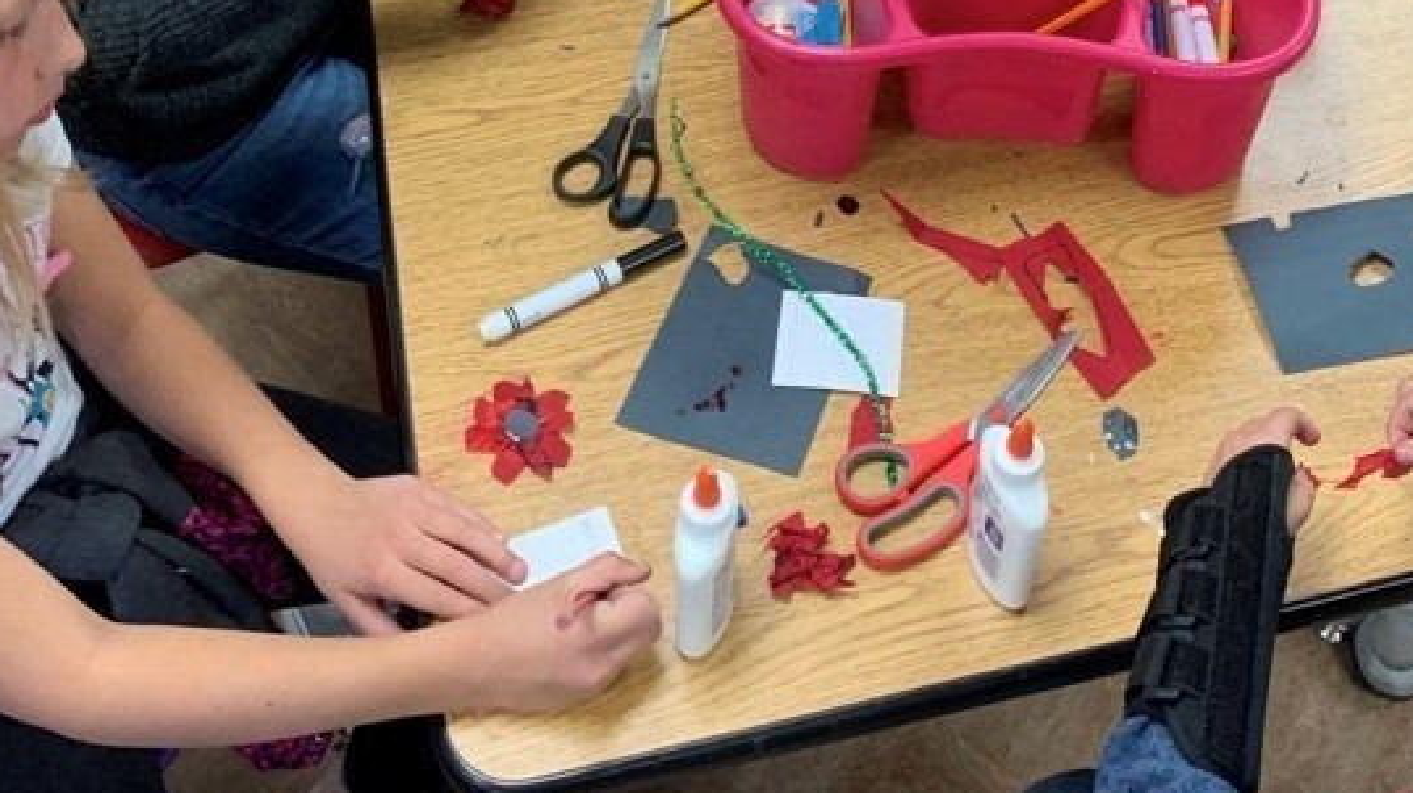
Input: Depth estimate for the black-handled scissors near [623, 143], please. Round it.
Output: About 1.8 m
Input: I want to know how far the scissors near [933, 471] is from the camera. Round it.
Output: About 1.7 m
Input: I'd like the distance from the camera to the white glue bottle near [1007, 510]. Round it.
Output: About 1.6 m
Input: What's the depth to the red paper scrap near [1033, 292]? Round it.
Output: About 1.7 m
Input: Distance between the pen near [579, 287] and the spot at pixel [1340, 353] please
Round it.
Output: About 0.5 m
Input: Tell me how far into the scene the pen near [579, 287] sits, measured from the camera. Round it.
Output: About 1.7 m
